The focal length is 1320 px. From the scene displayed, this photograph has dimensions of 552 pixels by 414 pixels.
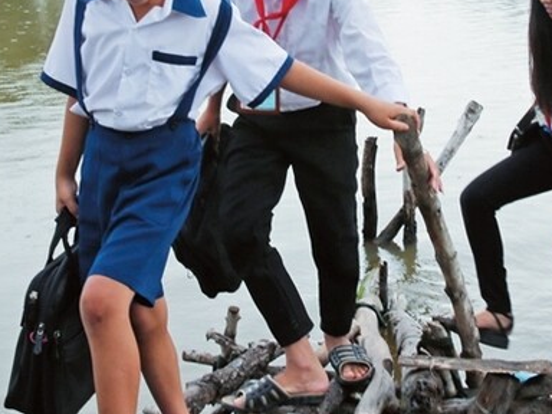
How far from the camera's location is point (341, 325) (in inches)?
177

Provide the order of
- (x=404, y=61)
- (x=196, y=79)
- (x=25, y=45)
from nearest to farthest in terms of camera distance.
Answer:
(x=196, y=79) < (x=404, y=61) < (x=25, y=45)

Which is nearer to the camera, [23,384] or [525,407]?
[23,384]

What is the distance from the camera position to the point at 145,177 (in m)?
3.51

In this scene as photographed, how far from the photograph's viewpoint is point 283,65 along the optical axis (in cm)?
359

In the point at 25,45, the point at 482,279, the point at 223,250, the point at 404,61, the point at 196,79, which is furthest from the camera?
the point at 25,45

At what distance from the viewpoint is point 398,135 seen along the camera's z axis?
3.92 meters

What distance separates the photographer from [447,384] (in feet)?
14.9

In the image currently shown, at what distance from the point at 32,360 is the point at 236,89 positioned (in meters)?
0.90

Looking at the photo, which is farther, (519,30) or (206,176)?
(519,30)

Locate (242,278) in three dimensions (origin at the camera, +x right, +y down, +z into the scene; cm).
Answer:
(-11, 23, 427)

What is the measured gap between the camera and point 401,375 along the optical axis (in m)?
4.42

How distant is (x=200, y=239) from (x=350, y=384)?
2.31 feet

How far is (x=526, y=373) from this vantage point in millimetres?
4231

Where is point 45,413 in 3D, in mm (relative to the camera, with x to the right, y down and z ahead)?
(-617, 555, 3687)

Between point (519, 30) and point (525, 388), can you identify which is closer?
point (525, 388)

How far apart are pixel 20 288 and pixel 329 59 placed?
162 inches

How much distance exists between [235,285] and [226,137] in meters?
0.50

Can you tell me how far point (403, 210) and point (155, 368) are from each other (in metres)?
4.86

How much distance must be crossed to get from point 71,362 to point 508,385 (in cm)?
145

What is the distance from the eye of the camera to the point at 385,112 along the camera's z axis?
3727 mm

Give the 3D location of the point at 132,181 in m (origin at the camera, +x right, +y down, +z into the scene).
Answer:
(-0.37, -0.07, 3.53)

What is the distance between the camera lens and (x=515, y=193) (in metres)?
4.95
